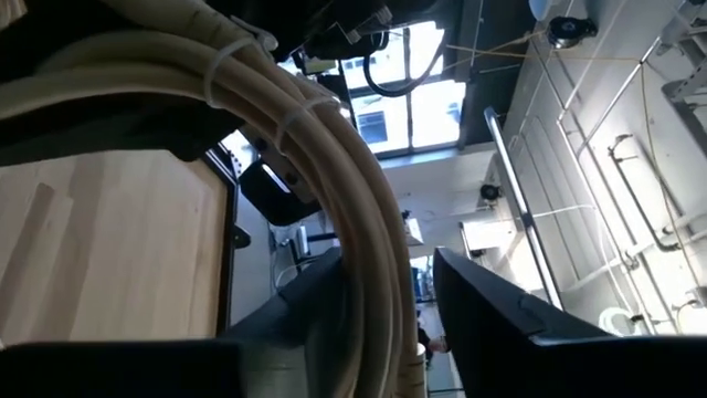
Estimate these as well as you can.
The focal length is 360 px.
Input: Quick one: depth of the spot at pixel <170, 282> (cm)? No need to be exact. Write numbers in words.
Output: Fifty-eight centimetres
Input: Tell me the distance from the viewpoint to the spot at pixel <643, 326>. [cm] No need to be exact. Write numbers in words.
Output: Three hundred twenty-five centimetres
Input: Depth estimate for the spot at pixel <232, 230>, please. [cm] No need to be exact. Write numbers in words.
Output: Eighty centimetres
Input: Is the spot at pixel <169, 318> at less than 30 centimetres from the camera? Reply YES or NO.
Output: NO
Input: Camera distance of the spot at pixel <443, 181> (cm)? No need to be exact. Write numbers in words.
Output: Five hundred fifty-two centimetres
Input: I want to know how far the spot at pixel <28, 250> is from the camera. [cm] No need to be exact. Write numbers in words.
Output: Thirty-six centimetres
